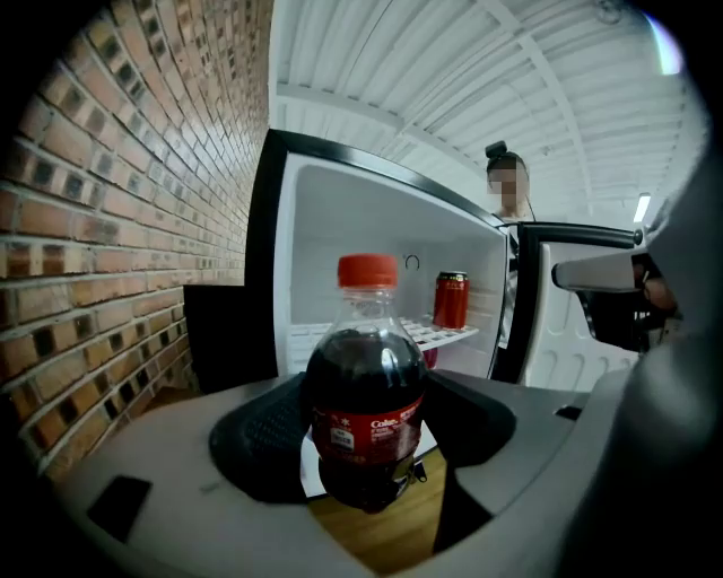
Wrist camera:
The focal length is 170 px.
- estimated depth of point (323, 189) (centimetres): 15.1
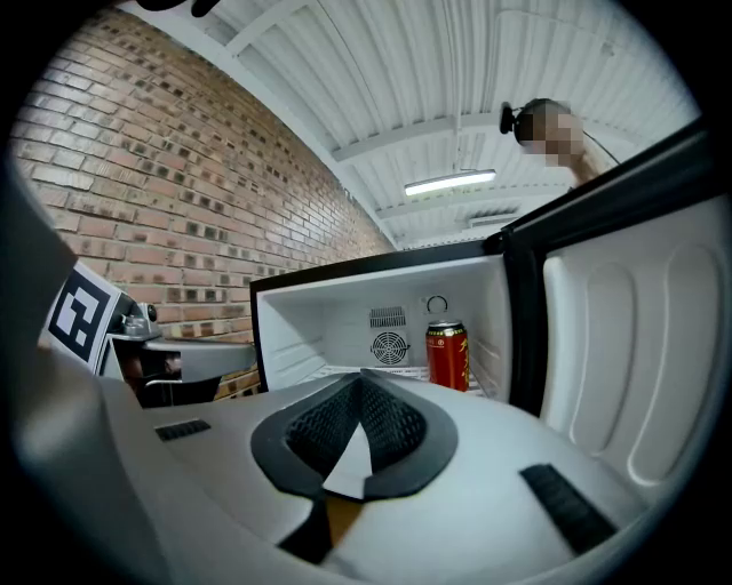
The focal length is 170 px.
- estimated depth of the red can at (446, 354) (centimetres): 22.9
